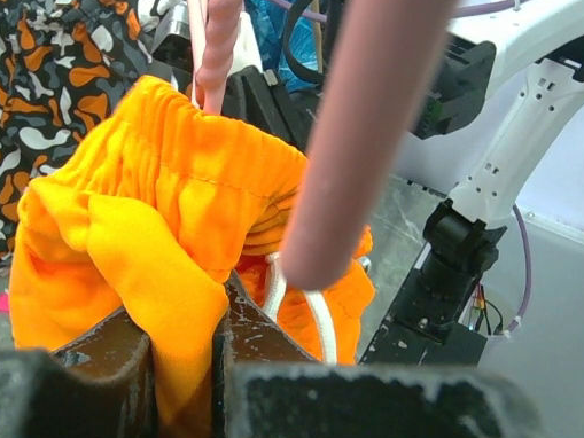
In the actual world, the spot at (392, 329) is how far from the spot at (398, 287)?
8.3 cm

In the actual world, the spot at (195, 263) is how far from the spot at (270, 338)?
2.4 cm

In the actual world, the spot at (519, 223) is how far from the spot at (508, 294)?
17.5 cm

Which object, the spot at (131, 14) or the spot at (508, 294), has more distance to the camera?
The spot at (508, 294)

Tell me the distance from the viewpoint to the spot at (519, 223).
89.1 cm

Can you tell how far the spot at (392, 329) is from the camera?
67.8 cm

